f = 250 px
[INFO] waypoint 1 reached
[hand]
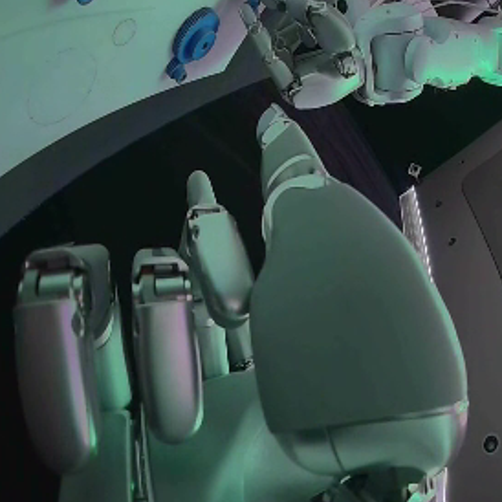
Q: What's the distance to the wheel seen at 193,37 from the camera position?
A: 0.23 m
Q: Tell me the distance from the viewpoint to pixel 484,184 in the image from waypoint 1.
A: 1.74 m
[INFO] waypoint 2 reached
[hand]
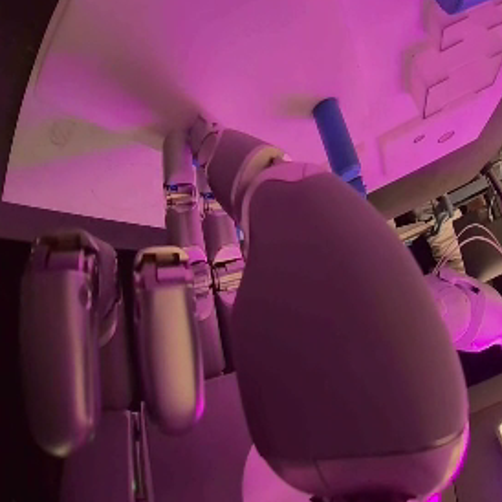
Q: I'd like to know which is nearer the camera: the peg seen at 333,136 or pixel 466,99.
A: the peg seen at 333,136
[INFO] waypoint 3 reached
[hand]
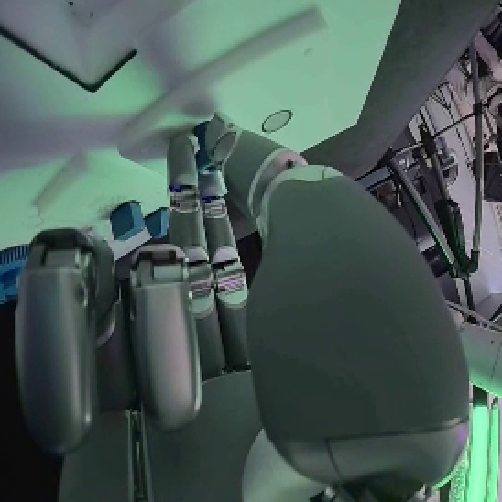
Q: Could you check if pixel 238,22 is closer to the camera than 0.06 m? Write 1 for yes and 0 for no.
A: 0
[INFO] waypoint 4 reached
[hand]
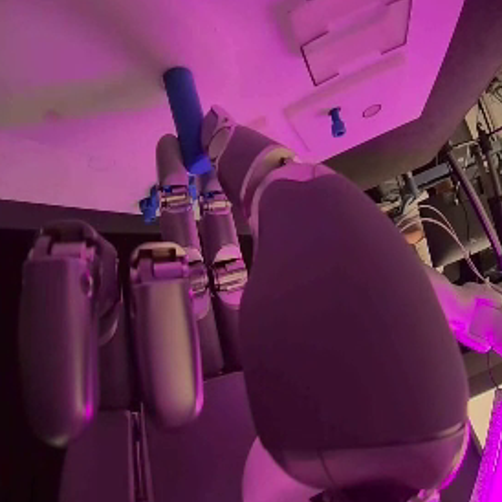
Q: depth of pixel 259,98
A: 0.17 m
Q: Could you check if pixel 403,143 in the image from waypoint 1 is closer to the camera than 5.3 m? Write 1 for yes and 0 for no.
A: 1
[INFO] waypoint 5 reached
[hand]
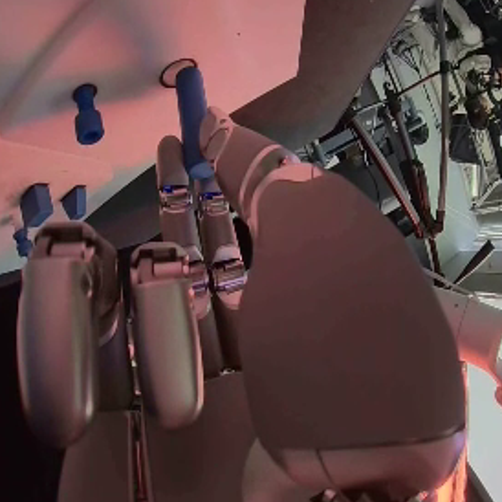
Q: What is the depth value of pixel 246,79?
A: 0.17 m
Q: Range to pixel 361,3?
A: 0.14 m
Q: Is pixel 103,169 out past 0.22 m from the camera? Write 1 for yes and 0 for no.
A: 0
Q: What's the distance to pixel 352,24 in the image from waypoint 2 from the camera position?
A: 0.09 m
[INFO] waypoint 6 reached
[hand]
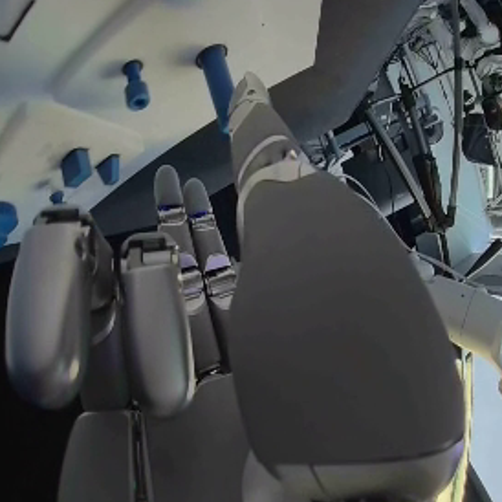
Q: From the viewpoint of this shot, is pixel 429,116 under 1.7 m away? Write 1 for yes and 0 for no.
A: 1
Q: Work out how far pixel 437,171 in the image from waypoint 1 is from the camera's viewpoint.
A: 2.35 m
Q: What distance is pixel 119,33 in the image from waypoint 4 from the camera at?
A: 0.09 m
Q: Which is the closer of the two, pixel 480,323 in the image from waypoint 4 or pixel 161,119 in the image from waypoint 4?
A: pixel 161,119 in the image from waypoint 4
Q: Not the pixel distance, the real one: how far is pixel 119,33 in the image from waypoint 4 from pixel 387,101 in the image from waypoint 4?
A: 0.24 m
